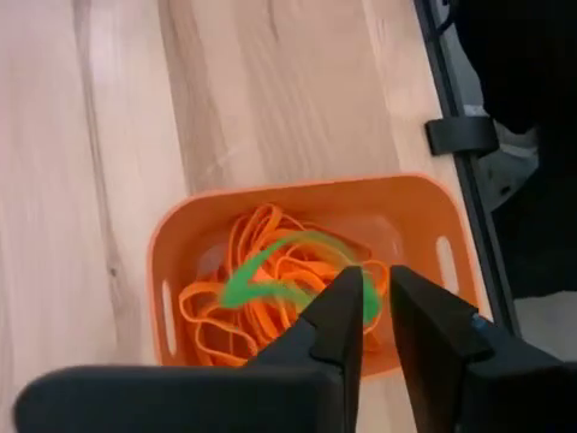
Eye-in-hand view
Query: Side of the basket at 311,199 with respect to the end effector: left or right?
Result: In this image, the basket at 311,199 sits on the gripper's left.
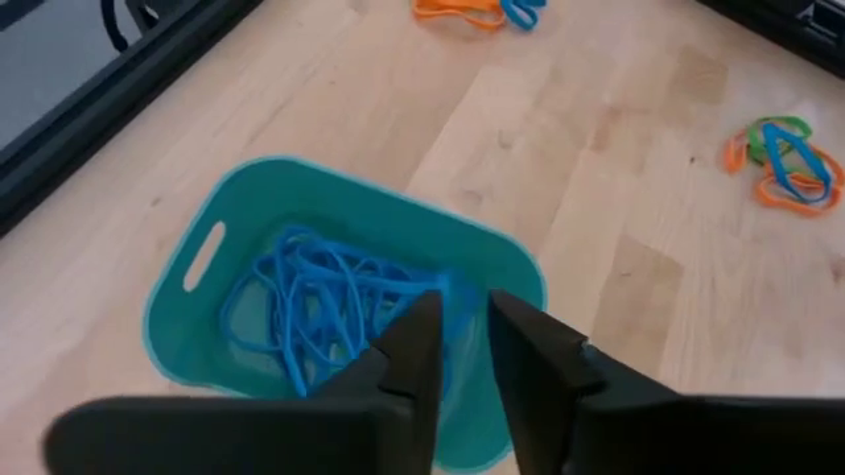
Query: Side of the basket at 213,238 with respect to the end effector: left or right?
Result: In this image, the basket at 213,238 sits on the gripper's left.
